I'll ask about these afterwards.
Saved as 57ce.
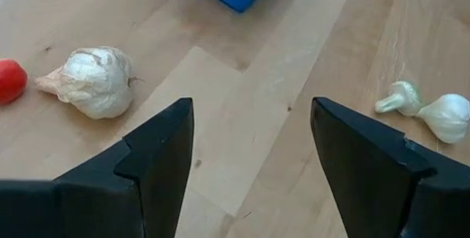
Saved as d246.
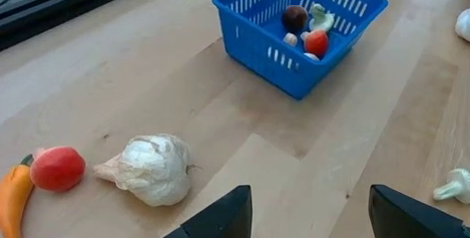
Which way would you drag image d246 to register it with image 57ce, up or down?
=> Up
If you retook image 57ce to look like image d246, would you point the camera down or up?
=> Up
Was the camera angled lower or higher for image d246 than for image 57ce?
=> Higher
